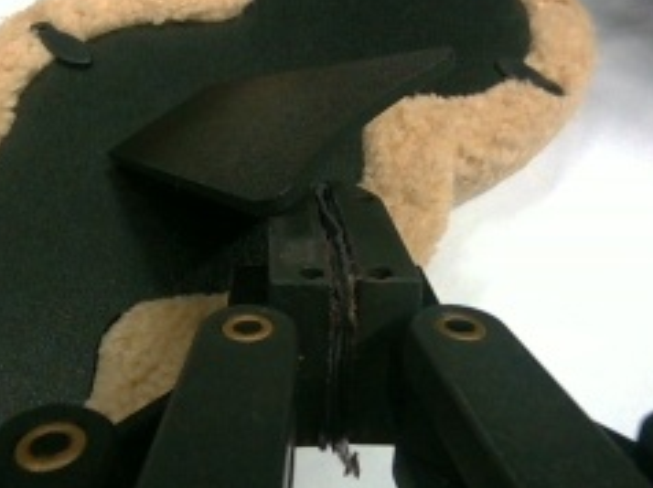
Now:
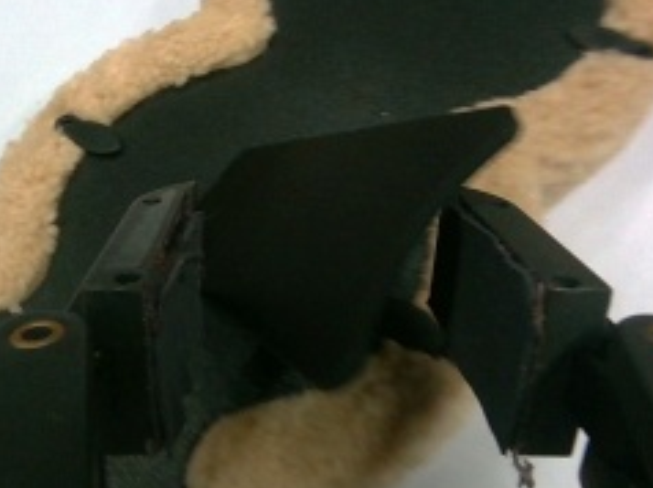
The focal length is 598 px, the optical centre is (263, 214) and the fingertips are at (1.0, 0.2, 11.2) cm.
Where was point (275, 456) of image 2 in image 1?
[188, 336]
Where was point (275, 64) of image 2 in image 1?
[246, 29]
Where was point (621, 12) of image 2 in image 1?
[539, 55]
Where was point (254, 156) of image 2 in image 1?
[213, 91]
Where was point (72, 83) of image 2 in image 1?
out of view
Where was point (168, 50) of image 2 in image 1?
out of view
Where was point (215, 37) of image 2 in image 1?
out of view
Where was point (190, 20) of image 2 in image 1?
out of view
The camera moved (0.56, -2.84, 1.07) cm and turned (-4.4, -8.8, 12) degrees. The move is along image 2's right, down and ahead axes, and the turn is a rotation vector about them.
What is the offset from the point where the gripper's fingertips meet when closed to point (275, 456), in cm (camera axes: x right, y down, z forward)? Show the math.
Same point in image 1: (188, 336)
Lens distortion: small
Corrected for the turn = (188, 336) rotated by (4.4, 8.8, -12) degrees = (302, 292)
Disparity in y = 292 - 456 = -164 px
Pixels from centre = 292 - 214 = 78 px
Depth = (focal length * move down - pixels from centre * move ahead) / disparity = (598 * (-2.84) - 78 * 1.07) / (-164) = (-1698.32 - 83.46) / (-164) = -1781.78 / (-164) = 10.9 cm
Right of the camera = (x - centre x) * depth / focal length = (275 - 263) * 10.9 / 598 = 0.2 cm
Down from the camera = (y - centre y) * depth / focal length = (456 - 214) * 10.9 / 598 = 4.4 cm
From the fingertips = (right, down, depth) - fingertips = (0.2, 4.4, 10.9) - (1.0, 0.2, 11.2) = (-0.8, 4.2, -0.3) cm
If I closed now, would that point be between the fingertips? no
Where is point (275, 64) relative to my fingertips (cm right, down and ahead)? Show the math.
Same point in image 1: (246, 29)
Lens distortion: small
Corrected for the turn = (246, 29) rotated by (4.4, 8.8, -12) degrees = (294, -25)
Disparity in y = -25 - 64 = -89 px
Pixels from centre = -25 - 214 = -239 px
Depth = (focal length * move down - pixels from centre * move ahead) / disparity = (598 * (-2.84) - (-239) * 1.07) / (-89) = (-1698.32 - (-255.73)) / (-89) = -1442.59 / (-89) = 16.2 cm
Right of the camera = (x - centre x) * depth / focal length = (275 - 263) * 16.2 / 598 = 0.3 cm
Down from the camera = (y - centre y) * depth / focal length = (64 - 214) * 16.2 / 598 = -4.1 cm
From the fingertips = (right, down, depth) - fingertips = (0.3, -4.1, 16.2) - (1.0, 0.2, 11.2) = (-0.7, -4.3, 5.0) cm
If I closed now, would that point be between the fingertips? no
